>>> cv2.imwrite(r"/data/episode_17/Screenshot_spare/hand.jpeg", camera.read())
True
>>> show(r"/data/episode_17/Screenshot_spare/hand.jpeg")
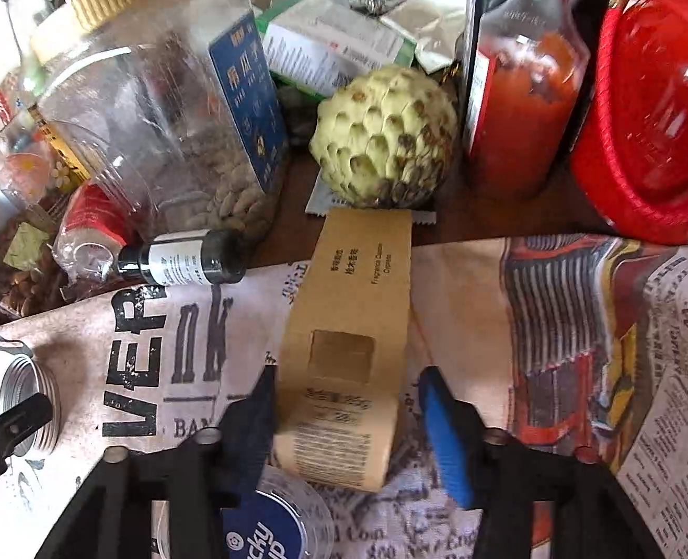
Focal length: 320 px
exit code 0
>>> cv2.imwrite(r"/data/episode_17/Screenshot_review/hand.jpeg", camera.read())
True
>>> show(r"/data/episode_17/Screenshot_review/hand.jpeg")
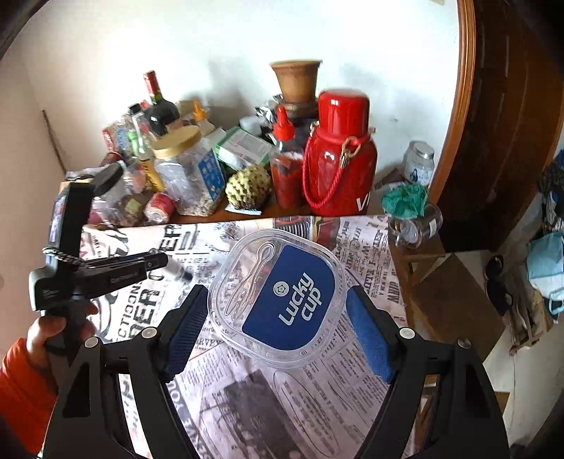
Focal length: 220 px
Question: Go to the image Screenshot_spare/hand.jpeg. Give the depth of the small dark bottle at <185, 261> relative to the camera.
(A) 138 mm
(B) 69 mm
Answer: A

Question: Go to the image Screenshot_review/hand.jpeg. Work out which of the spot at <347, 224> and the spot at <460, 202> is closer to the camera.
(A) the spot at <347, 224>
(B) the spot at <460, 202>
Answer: A

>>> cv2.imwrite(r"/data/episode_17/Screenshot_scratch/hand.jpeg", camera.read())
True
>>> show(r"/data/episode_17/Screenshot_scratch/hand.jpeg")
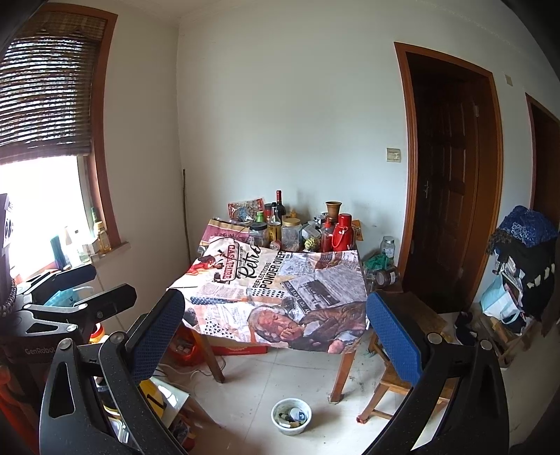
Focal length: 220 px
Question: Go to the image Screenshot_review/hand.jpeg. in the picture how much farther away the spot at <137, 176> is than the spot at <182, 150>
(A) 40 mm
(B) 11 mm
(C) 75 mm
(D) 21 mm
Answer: C

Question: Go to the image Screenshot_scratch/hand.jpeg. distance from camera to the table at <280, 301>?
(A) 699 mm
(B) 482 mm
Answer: A

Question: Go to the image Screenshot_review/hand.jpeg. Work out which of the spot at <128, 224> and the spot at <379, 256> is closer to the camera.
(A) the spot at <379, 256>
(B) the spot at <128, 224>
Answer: A

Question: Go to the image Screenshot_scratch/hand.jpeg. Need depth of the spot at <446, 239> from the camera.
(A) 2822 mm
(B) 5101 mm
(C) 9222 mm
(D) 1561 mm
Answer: D

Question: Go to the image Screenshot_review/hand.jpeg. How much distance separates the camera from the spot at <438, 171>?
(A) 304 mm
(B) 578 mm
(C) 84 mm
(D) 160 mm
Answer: B

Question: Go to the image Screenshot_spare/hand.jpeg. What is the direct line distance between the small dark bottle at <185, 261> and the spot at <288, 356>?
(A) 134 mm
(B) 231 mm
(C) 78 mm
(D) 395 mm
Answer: C

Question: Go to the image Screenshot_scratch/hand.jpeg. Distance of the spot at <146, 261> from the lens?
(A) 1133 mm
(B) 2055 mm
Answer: A

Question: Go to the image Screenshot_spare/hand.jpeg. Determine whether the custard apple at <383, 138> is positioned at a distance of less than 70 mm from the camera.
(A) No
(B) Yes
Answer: A

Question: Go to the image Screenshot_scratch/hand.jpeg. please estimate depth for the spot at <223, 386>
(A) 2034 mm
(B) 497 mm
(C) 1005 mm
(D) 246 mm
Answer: C

